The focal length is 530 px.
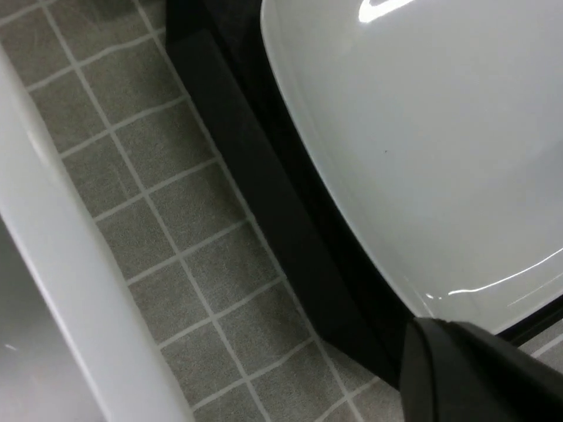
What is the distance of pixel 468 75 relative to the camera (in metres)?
0.33

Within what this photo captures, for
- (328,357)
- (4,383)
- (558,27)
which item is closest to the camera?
(4,383)

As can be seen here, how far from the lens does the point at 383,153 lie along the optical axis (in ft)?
1.04

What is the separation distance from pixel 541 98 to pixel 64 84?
0.937ft

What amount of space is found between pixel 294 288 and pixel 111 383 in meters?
0.16

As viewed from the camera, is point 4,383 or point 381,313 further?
point 381,313

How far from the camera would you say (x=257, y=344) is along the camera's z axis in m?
0.29

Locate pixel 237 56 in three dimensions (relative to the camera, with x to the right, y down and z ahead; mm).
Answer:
(-25, -88, 302)

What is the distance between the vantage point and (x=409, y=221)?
31.6 cm

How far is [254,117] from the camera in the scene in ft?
0.94

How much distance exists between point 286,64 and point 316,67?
0.061ft

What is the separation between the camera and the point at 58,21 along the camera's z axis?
0.28 meters

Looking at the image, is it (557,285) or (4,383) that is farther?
(557,285)

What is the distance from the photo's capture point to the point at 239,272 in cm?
29.3

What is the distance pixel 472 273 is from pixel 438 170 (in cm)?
6.4

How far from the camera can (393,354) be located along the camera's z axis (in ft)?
0.99

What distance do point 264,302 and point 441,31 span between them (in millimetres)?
196

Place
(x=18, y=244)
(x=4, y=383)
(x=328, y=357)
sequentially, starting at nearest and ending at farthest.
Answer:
(x=18, y=244) < (x=4, y=383) < (x=328, y=357)

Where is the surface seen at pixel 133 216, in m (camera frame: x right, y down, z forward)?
(-0.080, 0.003, 0.283)

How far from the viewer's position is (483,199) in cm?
32.8

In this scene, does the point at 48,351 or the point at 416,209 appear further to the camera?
the point at 416,209

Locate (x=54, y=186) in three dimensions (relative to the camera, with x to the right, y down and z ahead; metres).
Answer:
(-0.062, -0.007, 0.142)
